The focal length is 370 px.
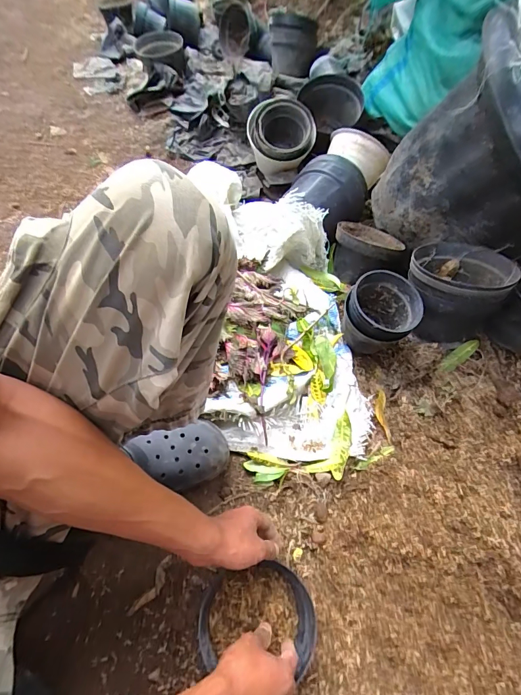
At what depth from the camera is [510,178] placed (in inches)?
23.13

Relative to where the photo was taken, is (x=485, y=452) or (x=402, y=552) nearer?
(x=402, y=552)

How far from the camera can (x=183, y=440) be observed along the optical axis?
0.57 meters

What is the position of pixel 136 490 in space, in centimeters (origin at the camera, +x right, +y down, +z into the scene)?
(-11.3, 13.1, 33.6)

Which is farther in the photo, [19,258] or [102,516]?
[102,516]

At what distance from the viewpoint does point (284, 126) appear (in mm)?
972

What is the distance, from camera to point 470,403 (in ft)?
2.30

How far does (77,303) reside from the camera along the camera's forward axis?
265mm

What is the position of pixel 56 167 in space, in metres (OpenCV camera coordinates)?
(-0.554, -0.490, 1.001)

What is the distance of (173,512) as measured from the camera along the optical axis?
1.201ft

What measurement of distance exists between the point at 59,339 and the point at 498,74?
73.2 cm

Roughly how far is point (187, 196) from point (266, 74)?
1.08 m

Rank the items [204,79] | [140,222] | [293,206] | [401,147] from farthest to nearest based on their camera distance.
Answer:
[204,79] → [401,147] → [293,206] → [140,222]

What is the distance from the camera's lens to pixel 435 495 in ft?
1.90

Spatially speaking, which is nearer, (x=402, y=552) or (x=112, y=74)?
(x=402, y=552)

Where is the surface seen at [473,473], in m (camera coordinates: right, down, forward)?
(0.350, 0.207, 0.603)

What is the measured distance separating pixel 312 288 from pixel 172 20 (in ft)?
3.66

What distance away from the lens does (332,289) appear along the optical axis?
2.559 feet

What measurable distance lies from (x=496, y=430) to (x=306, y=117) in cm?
85.2

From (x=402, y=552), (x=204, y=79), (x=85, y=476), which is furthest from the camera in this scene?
(x=204, y=79)

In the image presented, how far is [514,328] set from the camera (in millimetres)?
718

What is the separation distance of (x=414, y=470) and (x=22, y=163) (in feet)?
3.98

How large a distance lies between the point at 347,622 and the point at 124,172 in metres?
0.65
